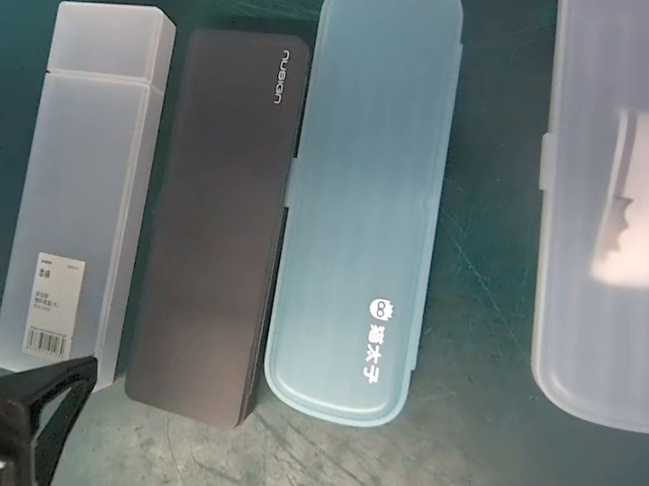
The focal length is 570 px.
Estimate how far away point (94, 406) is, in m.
0.34
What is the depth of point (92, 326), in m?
0.33
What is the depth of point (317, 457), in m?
0.30
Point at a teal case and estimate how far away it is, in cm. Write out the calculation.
Location: (366, 174)
Edges: (290, 187), (436, 208)
Apparent size = √((436 − 290)² + (208 − 187)²) = 148 px
True size ≈ 7.6 cm
Depth = focal length × true size / apparent size = 570 × 7.6 / 148 = 29.3 cm
